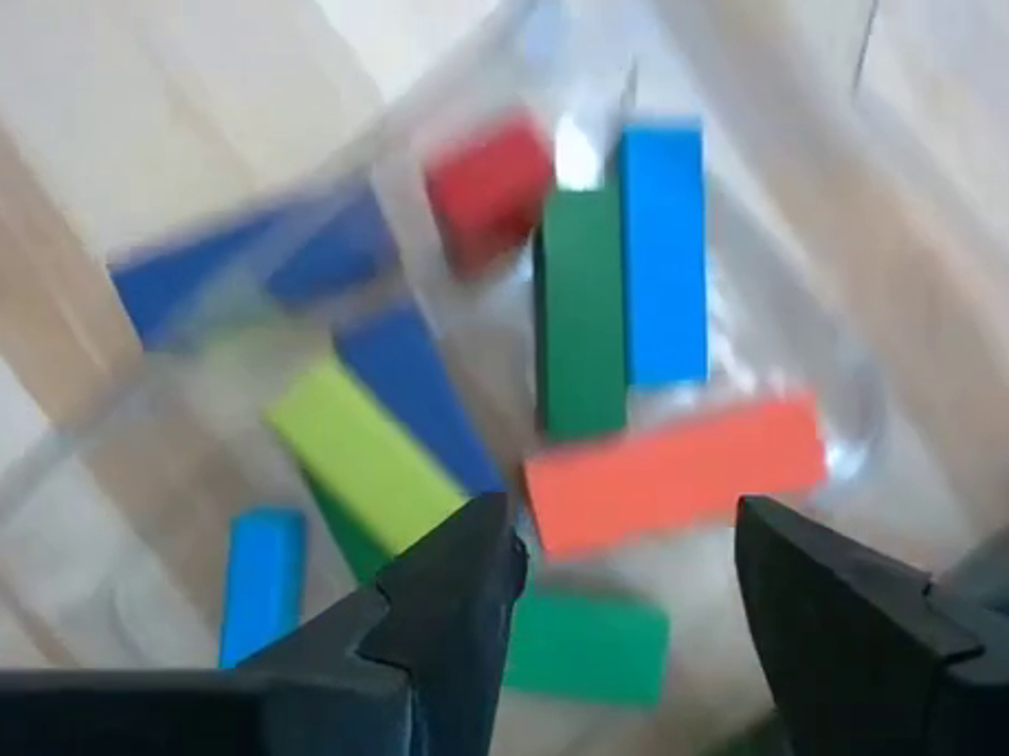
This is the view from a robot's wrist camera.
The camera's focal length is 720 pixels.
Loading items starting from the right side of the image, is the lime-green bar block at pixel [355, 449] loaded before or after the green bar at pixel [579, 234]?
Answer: after
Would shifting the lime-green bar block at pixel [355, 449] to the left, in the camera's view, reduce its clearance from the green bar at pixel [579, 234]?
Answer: no
